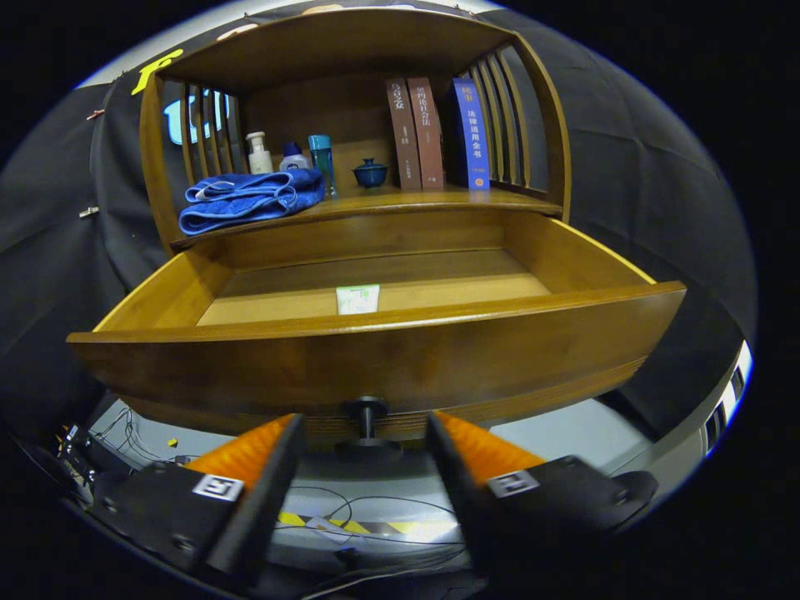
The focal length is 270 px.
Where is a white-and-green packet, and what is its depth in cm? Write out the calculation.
Position in the image: (357, 298)
Edges: (336, 301), (379, 298)
Apparent size = sqrt((379 - 336)**2 + (301 - 298)**2) = 43 px
Real size ~ 4.9 cm
Distance from the camera = focal length * real size / apparent size = 270 * 4.9 / 43 = 30.8 cm
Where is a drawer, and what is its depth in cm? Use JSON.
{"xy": [376, 354], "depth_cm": 11.6}
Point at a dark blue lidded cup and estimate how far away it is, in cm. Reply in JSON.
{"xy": [370, 172], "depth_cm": 44.4}
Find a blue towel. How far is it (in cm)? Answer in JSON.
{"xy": [247, 200], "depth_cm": 28.3}
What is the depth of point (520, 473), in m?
0.060
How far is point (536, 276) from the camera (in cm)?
33.3
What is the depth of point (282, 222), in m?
0.287
